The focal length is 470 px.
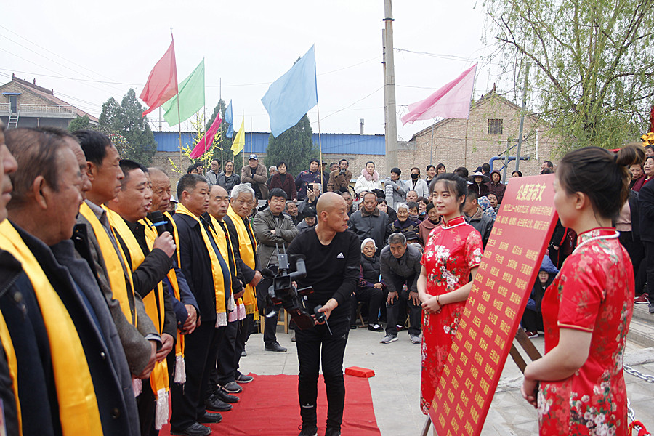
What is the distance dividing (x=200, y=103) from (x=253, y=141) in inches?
756

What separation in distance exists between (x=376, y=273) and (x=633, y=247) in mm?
3630

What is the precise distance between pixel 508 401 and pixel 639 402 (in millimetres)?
968

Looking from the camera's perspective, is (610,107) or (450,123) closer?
(610,107)

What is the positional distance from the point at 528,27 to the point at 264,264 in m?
7.94

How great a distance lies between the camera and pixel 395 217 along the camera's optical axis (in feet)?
28.0

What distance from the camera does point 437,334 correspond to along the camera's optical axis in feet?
10.4

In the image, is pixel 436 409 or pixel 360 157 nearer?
pixel 436 409

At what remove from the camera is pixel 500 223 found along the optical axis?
99.3 inches

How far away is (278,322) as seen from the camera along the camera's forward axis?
7.43 meters

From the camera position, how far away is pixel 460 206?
3.30 meters

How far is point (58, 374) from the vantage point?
4.26 feet

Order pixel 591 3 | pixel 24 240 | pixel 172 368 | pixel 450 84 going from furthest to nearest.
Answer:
pixel 450 84 → pixel 591 3 → pixel 172 368 → pixel 24 240

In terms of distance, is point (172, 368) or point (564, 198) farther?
point (172, 368)

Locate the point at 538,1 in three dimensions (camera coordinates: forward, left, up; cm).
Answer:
(999, -448, 459)

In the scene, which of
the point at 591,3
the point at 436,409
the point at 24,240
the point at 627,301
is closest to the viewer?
the point at 24,240

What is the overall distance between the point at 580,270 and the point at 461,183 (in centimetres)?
163

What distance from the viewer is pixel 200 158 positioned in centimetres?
2852

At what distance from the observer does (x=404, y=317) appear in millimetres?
7402

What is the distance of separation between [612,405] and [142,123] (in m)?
36.3

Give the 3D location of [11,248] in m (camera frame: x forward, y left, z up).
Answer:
(1.27, 0.85, -0.08)

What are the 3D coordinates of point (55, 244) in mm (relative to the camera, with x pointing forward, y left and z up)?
(1482, 852, -83)

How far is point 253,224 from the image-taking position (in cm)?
692
